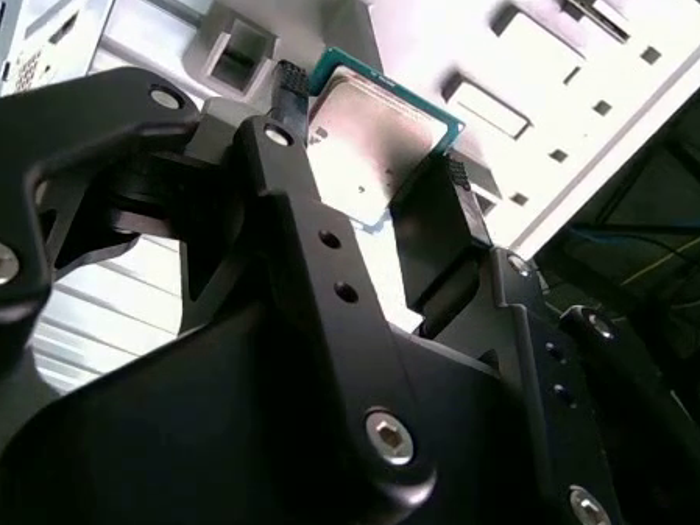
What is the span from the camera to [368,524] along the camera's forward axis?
65 millimetres

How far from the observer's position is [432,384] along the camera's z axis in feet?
0.295

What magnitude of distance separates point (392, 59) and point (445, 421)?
313 mm

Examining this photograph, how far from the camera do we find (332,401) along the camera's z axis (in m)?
0.068

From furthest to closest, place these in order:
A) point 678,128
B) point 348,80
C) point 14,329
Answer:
point 678,128 > point 348,80 > point 14,329

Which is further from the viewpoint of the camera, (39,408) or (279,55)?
(279,55)

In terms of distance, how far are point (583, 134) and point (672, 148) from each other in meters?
1.066

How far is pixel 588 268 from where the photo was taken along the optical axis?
1539 millimetres

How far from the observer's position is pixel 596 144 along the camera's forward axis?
418mm

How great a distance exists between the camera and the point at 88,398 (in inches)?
2.42

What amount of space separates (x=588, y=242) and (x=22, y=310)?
5.089ft

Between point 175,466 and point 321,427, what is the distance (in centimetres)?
1.6

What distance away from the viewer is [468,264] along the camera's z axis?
0.133 meters

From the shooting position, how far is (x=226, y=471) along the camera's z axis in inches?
2.49

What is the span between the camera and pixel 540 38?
0.355 m

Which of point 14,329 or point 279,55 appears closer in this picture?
point 14,329

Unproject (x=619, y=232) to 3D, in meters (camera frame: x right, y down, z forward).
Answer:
(0.567, -0.063, 1.329)

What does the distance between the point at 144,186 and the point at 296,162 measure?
0.027m

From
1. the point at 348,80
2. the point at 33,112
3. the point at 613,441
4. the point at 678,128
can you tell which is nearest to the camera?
the point at 33,112

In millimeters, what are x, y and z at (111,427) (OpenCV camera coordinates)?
(-24, 16, 60)

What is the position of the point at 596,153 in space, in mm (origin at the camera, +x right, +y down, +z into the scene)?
(165, -73, 422)

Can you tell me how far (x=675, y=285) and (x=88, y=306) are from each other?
153.4 centimetres

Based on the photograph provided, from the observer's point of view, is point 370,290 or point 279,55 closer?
point 370,290
